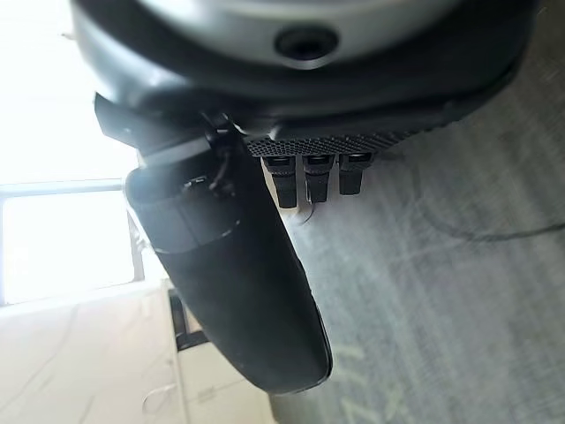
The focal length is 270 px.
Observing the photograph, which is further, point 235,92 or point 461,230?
point 461,230

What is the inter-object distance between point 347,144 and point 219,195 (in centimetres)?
4.6

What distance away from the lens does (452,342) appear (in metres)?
0.753

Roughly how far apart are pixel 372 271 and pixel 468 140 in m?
0.545

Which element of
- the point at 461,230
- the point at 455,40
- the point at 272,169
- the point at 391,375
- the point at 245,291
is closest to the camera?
the point at 455,40

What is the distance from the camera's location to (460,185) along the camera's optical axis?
2.200 ft

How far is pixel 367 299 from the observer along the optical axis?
3.471 ft

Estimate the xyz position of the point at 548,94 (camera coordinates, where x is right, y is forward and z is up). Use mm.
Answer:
(505, 494, 241)

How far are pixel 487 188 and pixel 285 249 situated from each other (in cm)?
72.5

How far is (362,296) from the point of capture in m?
1.084

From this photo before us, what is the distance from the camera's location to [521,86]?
53.2 cm

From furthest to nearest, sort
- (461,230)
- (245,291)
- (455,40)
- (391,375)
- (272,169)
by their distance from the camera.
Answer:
(391,375) > (461,230) > (272,169) > (245,291) > (455,40)

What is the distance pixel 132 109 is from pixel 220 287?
4.6cm

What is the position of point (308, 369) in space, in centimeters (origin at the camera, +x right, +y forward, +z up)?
(0.9, 8.9, -5.0)

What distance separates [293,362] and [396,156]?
86.2cm

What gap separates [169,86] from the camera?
5.1cm

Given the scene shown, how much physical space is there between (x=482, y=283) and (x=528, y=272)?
105 millimetres

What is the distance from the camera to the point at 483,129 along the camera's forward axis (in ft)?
1.989

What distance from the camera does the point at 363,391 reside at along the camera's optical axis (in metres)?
1.170

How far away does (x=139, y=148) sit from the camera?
0.199 feet

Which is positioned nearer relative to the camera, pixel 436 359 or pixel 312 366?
pixel 312 366

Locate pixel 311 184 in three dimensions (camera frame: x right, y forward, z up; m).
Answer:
(0.018, 0.171, 0.024)

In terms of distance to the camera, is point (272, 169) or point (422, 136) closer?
point (272, 169)
